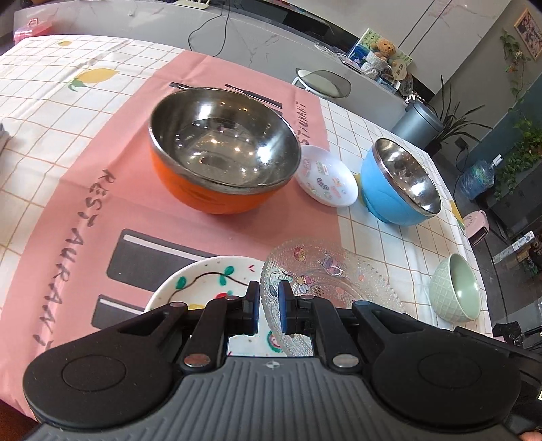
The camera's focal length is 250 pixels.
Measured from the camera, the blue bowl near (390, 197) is 255 millimetres away.
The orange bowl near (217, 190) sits 151 millimetres from the camera.
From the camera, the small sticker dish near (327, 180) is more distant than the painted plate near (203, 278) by 129 millimetres.
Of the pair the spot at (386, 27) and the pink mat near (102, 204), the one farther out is the spot at (386, 27).
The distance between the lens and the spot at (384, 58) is 1162 millimetres.
